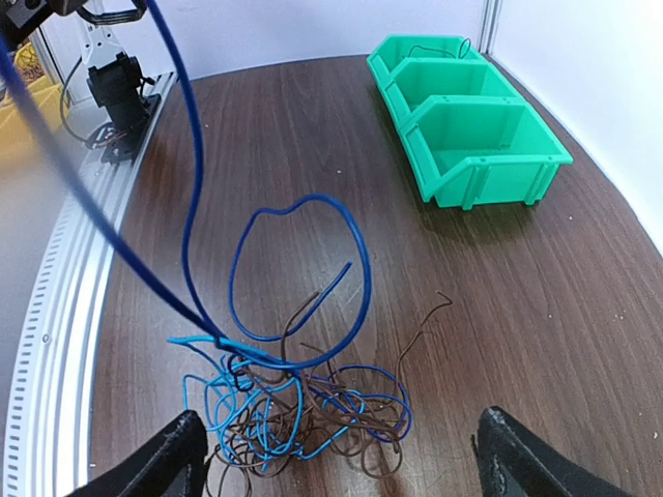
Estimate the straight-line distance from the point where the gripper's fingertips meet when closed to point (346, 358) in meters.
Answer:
0.204

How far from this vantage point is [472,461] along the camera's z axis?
9.13 inches

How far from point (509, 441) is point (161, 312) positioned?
13.12 inches

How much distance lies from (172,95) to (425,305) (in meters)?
0.599

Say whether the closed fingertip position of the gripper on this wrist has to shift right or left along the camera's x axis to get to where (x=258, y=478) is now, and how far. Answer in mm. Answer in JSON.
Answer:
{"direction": "left", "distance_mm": 63}

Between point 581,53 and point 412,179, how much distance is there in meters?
0.414

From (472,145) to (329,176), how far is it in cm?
20.2

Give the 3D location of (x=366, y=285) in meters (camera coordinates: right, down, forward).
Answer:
(0.028, 0.036, 0.327)

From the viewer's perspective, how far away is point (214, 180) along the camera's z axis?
432 millimetres

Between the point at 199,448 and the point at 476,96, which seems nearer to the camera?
the point at 199,448

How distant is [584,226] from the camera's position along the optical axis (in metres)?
0.372

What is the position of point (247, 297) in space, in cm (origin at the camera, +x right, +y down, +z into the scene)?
(-8.6, 5.0, 33.0)

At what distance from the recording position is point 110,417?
0.253m

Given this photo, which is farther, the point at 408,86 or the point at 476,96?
the point at 408,86

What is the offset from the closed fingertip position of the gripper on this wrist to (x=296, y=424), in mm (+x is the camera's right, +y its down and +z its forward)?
(-33, 86, 160)

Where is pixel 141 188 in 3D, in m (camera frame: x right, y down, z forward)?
(-0.271, -0.079, 0.432)

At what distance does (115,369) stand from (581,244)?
0.532 m

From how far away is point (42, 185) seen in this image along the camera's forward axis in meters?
0.454

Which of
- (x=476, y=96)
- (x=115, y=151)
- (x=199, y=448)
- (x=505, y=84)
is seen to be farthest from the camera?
(x=115, y=151)

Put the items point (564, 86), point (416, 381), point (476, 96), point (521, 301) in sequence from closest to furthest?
point (416, 381) < point (521, 301) < point (476, 96) < point (564, 86)

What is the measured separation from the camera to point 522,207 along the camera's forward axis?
0.391 meters

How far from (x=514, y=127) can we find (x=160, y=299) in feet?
1.596

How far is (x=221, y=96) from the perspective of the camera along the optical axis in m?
0.568

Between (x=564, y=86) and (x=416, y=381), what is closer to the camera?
(x=416, y=381)

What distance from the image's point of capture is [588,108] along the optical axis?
464mm

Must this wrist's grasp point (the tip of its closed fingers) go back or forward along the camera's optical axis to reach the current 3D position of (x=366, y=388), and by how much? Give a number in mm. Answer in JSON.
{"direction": "forward", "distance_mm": 183}

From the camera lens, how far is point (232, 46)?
619 mm
